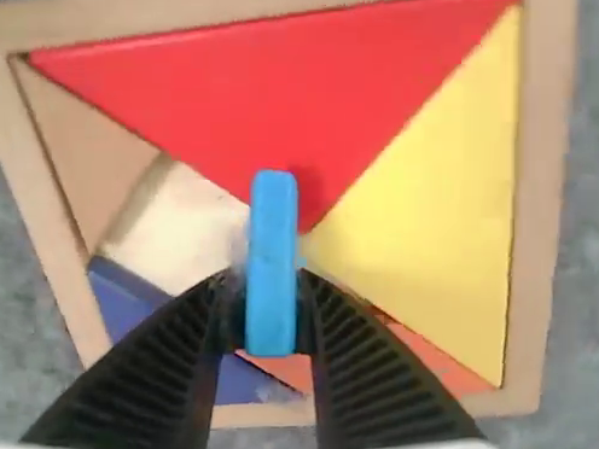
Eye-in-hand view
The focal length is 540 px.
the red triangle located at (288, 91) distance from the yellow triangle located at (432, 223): 4.5cm
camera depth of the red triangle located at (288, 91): 10.9cm
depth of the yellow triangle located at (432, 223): 12.4cm
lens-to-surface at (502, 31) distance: 10.3cm
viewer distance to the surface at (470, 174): 11.7cm
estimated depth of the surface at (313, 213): 12.3cm
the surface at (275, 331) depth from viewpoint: 11.0cm
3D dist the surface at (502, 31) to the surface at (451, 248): 4.9cm
